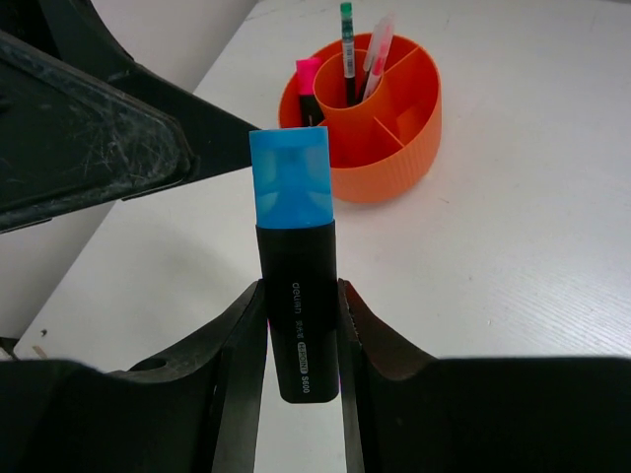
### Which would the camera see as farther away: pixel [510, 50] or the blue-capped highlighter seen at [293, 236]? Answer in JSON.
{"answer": "pixel [510, 50]"}

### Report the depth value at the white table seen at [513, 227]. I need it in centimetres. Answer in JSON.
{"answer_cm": 35.9}

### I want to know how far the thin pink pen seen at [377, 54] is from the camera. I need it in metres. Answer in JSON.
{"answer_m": 0.298}

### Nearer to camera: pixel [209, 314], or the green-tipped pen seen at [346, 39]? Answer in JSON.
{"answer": "green-tipped pen seen at [346, 39]"}

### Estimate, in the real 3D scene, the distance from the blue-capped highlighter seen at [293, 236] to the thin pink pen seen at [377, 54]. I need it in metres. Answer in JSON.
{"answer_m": 0.228}

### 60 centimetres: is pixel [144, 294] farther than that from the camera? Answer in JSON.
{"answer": false}

